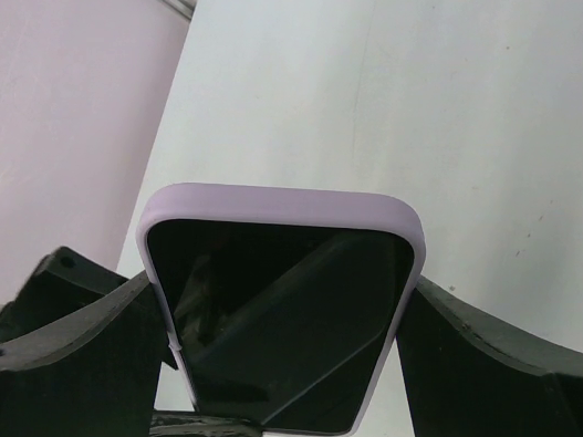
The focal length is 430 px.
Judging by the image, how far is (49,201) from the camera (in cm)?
70.9

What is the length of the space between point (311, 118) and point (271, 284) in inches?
16.85

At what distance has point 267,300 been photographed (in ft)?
0.411

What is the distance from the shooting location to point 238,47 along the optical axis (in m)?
0.679

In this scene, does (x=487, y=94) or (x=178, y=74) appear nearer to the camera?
(x=487, y=94)

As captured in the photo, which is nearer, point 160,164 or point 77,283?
point 77,283

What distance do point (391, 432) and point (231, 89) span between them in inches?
20.09

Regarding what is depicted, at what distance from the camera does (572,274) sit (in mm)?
305

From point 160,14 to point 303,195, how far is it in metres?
0.856

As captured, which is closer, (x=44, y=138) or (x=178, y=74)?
(x=44, y=138)

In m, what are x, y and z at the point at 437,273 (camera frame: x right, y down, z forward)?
(0.125, 0.047, 0.370)

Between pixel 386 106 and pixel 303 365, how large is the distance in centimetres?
36.1

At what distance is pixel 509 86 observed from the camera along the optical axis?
375 mm

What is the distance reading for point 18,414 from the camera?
0.200ft

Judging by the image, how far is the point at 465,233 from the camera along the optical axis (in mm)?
364

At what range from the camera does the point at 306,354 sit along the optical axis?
14.5 cm

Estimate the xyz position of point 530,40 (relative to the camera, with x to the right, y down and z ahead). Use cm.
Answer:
(20.5, -15.3, 37.3)

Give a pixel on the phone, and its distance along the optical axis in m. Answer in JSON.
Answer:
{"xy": [281, 312], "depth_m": 0.129}
